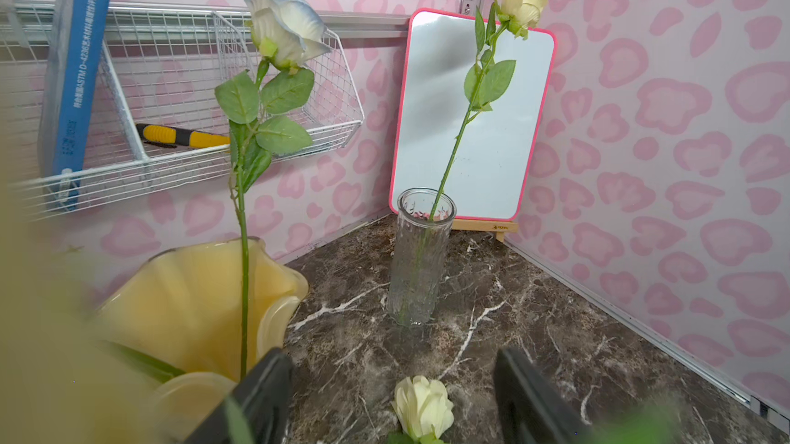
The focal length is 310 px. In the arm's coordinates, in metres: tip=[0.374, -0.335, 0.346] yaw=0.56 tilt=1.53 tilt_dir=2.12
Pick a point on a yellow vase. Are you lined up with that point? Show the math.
Yellow vase: at (172, 314)
Spot straight below the gripper: below the picture
Gap right in the picture ≈ -0.175 m
Gap up in the picture ≈ 0.118 m
Picture right, in the arm's axes = (cos(yaw), sin(yaw)) = (cos(0.56), sin(0.56)) = (0.847, 0.531)
Picture up, in the arm's axes = (-sin(yaw), cos(yaw)) = (-0.531, 0.847)
Move = gap right × picture right + gap up × picture up = -0.175 × (0.847, 0.531) + 0.118 × (-0.531, 0.847) = (-0.211, 0.007) m
Goal = tip + move = (0.374, -0.335) + (-0.211, 0.007) = (0.163, -0.328) m
Length of the move = √((-0.211)² + 0.007²) = 0.211 m
Lined up (within 0.02 m)? 0.211 ≥ 0.02, so no
